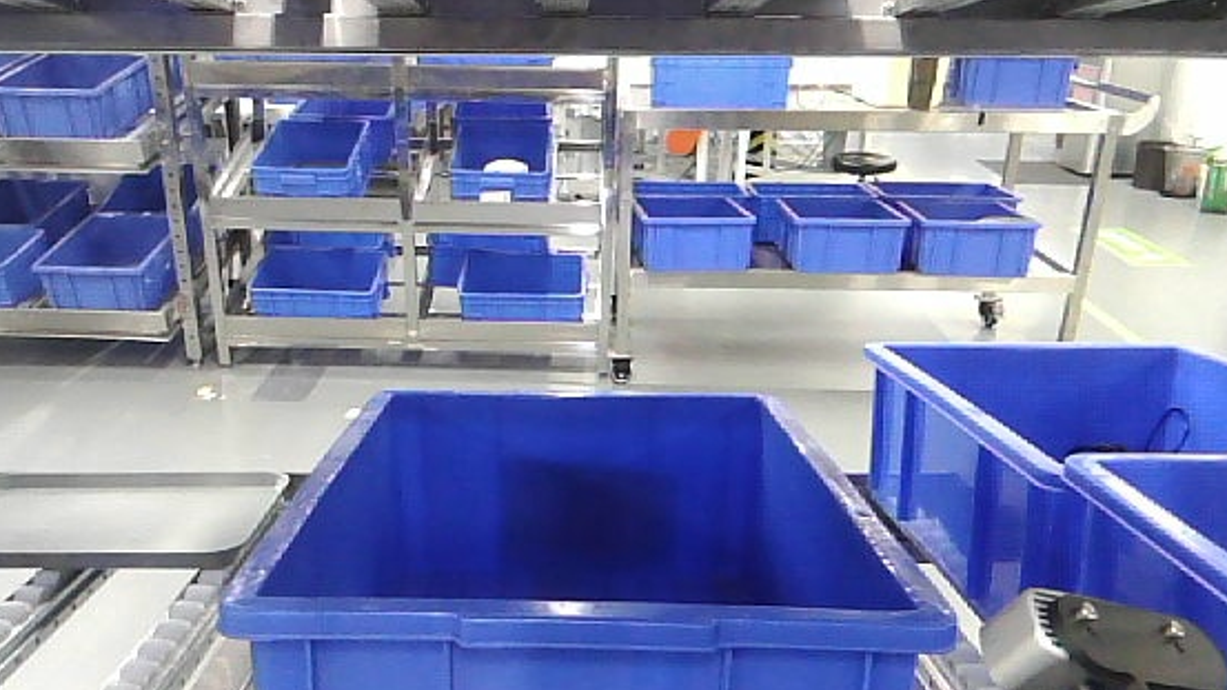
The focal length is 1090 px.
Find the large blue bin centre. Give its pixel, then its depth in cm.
(502, 635), 50.9 cm
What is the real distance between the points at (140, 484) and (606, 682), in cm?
86.0
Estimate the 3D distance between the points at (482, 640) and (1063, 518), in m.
0.48
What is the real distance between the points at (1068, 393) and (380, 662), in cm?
95.3
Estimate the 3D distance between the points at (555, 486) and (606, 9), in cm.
45.1
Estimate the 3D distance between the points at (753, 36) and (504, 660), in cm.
71.5
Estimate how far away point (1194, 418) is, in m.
1.14
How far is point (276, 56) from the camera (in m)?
1.02
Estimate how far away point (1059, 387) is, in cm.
120.2
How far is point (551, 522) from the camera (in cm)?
98.2
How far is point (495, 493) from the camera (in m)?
0.98
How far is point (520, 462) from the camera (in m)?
0.97
